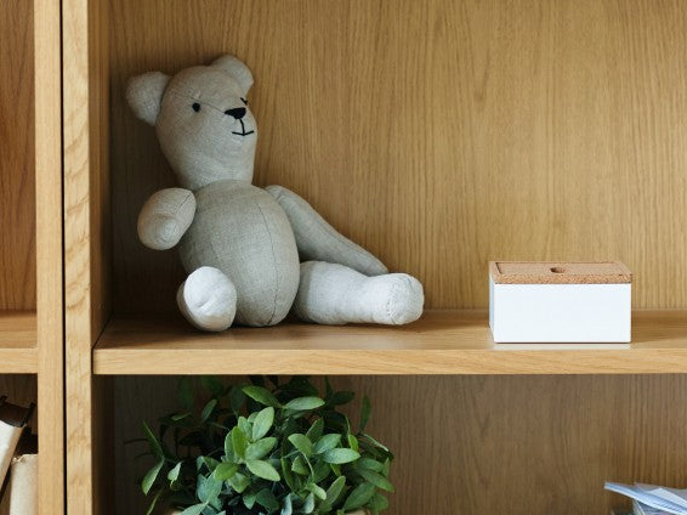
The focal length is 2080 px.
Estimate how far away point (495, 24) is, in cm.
151.3
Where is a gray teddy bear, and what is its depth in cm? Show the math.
Pixel: (249, 219)
Edges: (132, 79), (339, 323)
Span in the image = √((339 - 132)² + (323 - 79)²) = 320 px
Physical span ≈ 22.4 cm
Depth = focal length × physical span / span in the image = 2080 × 22.4 / 320 = 145.6 cm
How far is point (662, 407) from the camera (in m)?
1.518
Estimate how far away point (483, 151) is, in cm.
151.6
